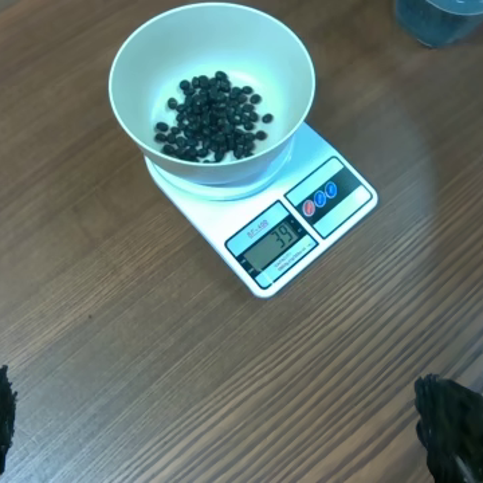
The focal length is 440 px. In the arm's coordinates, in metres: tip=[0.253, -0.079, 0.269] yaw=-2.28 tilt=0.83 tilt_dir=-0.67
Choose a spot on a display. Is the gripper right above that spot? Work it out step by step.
Display: at (282, 236)
Going straight down, the gripper lands at: (239, 406)
Gap right in the image: about 0.040 m
Gap up in the image: about 0.144 m
Image right, in the arm's axes = (cos(yaw), sin(yaw)) = (cos(-2.28), sin(-2.28)) = (-0.651, -0.759)
Image up, in the arm's axes = (-sin(yaw), cos(yaw)) = (0.759, -0.651)
Move = gap right * image right + gap up * image up = 0.040 * (-0.651, -0.759) + 0.144 * (0.759, -0.651) = (0.083, -0.124) m
New position = tip + move = (0.253, -0.079) + (0.083, -0.124) = (0.336, -0.203) m
Distance to move = sqrt(0.083^2 + (-0.124)^2) = 0.149 m
Lined up (within 0.02 m)? 0.149 >= 0.02, so no
